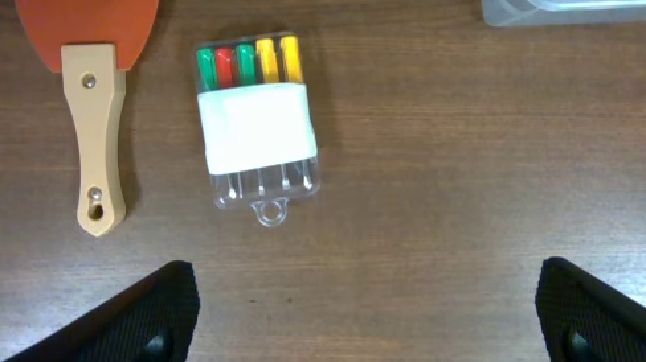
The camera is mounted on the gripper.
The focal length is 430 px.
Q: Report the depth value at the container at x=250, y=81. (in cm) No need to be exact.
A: 29 centimetres
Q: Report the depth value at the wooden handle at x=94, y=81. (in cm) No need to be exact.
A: 29 centimetres
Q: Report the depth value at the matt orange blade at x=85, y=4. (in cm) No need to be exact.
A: 28 centimetres
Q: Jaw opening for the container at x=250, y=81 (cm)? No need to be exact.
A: 7 centimetres
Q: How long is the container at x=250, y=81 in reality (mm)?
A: 132 millimetres
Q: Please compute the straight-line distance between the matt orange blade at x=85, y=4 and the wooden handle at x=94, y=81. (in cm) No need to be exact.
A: 5 centimetres
